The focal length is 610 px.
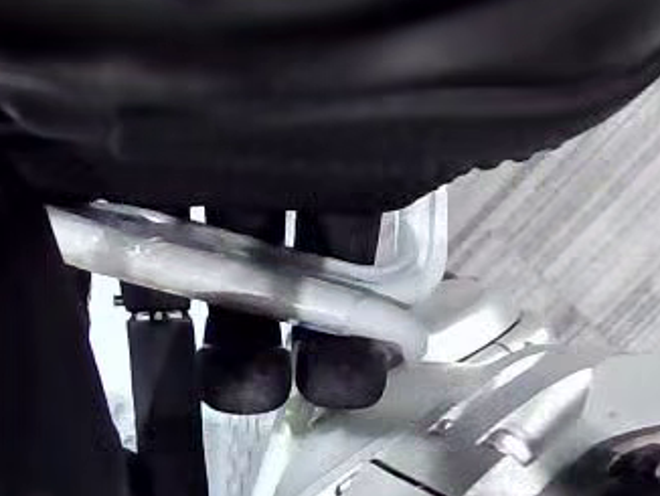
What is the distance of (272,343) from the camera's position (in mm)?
116

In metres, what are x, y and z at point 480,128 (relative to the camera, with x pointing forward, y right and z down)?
(0.065, 0.015, -0.012)

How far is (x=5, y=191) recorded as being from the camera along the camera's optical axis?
56 millimetres

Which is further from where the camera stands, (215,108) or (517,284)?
(517,284)

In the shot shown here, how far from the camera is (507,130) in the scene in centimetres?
6.7

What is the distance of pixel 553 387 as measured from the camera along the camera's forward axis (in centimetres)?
19.0

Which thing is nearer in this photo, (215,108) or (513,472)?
(215,108)

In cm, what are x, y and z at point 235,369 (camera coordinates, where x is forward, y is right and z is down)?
(11.4, -1.8, 2.3)

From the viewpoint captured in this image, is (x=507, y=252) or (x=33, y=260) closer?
(x=33, y=260)

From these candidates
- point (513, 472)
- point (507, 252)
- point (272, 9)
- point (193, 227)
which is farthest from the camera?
point (507, 252)

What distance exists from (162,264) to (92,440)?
3.0 cm

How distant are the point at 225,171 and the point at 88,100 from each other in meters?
0.017

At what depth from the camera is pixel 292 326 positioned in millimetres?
112

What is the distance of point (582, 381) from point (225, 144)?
16.3 centimetres

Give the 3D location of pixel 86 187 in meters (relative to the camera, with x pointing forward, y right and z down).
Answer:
(0.067, -0.027, -0.007)

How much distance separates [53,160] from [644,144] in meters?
0.761

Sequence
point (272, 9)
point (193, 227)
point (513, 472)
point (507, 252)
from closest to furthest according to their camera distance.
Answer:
point (272, 9)
point (193, 227)
point (513, 472)
point (507, 252)

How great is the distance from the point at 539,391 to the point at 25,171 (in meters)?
0.169

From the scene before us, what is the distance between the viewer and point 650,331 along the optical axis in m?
0.716

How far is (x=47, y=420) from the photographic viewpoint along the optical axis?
60 millimetres

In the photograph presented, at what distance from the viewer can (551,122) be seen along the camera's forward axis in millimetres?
68

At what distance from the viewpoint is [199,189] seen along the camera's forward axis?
0.071 m

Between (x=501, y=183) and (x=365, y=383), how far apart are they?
628 millimetres
